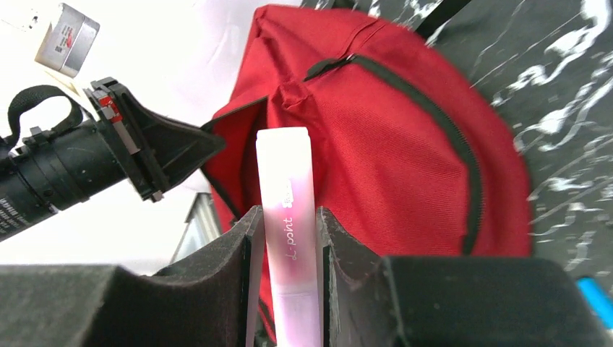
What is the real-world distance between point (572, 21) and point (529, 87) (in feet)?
0.175

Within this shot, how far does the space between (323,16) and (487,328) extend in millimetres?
359

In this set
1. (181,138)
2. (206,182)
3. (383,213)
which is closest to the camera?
(383,213)

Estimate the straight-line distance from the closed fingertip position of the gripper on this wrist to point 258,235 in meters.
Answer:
0.034

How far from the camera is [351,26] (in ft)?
0.965

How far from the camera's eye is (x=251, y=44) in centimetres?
36.8

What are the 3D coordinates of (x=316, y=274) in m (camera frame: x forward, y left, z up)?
(0.146, -0.004, -0.046)

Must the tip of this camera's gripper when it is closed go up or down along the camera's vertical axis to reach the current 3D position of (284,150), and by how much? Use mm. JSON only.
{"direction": "up", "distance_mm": 29}

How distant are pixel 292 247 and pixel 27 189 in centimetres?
21.0

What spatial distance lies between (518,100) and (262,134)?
0.234 m

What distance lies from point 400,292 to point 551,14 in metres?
0.318

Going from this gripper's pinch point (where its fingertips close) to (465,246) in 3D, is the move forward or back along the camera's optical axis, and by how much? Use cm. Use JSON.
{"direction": "forward", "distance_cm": 3.6}

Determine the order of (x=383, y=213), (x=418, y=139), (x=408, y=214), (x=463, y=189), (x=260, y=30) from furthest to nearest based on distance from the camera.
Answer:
(x=260, y=30)
(x=383, y=213)
(x=408, y=214)
(x=418, y=139)
(x=463, y=189)

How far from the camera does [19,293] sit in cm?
3.2

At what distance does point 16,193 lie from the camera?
0.217 meters

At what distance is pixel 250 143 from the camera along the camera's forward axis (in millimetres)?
364

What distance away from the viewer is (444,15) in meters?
0.316

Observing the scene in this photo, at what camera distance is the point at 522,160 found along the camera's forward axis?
248 mm

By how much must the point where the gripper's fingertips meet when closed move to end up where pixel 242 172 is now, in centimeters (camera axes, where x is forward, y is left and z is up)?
(24.3, 7.3, 2.3)

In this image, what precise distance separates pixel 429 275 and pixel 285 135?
0.105 m

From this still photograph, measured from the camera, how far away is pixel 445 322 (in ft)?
0.100

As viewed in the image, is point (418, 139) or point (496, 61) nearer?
point (418, 139)

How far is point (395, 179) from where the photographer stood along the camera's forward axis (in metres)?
0.239

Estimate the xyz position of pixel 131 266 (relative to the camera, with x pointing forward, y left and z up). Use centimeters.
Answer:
(76.6, 43.4, -22.1)

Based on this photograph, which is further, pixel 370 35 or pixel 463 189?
pixel 370 35

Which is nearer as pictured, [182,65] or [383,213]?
[383,213]

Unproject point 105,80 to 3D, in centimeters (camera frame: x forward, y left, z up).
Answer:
(26.0, 16.9, 8.1)
